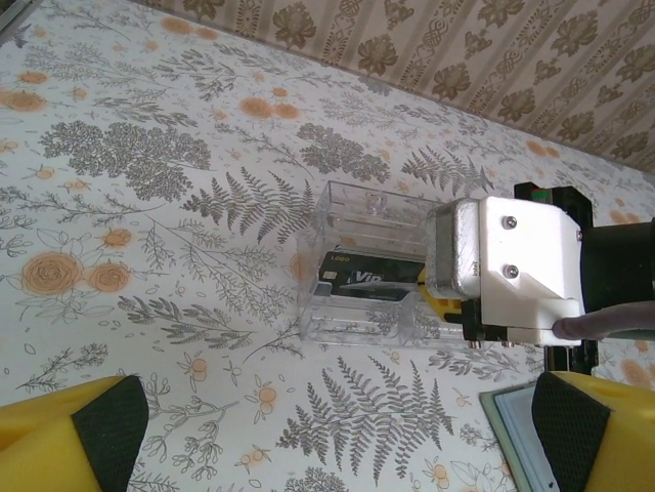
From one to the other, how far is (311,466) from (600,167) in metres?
0.761

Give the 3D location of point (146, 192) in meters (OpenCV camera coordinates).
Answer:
(-0.177, -0.052, 0.380)

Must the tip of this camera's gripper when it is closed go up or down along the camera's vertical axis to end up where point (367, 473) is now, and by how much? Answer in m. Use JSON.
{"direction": "down", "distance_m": 0.140}

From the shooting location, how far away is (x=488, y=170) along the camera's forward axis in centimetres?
60.7

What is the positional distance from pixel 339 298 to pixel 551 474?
0.240 metres

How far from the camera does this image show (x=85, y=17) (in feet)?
1.622

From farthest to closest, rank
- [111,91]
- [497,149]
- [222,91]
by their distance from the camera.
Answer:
1. [497,149]
2. [222,91]
3. [111,91]

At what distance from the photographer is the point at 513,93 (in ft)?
2.328

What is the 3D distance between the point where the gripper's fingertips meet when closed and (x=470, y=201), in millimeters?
99

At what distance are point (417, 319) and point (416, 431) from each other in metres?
0.107

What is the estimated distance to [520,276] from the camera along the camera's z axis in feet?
0.511

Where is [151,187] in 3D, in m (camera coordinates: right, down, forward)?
(-0.174, -0.058, 0.386)

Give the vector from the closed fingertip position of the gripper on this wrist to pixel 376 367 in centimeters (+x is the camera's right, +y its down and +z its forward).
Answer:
(3.9, 7.4, 26.4)

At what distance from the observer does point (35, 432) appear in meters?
0.066

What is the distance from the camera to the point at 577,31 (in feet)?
2.037

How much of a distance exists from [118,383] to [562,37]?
30.53 inches

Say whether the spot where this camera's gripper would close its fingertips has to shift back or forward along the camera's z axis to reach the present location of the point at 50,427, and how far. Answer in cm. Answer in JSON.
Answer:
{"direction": "back", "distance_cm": 2.7}

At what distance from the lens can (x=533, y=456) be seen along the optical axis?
1.145 ft

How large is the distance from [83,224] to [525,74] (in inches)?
27.60

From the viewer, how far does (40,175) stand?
0.352 metres

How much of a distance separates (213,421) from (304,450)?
71mm

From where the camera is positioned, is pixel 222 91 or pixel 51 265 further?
pixel 222 91

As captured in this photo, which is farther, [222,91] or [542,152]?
[542,152]

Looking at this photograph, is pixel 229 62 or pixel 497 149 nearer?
pixel 229 62

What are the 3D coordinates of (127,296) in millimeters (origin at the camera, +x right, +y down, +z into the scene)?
(-164, 40, 319)

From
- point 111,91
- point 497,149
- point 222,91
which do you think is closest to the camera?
point 111,91

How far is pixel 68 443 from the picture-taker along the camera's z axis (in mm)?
68
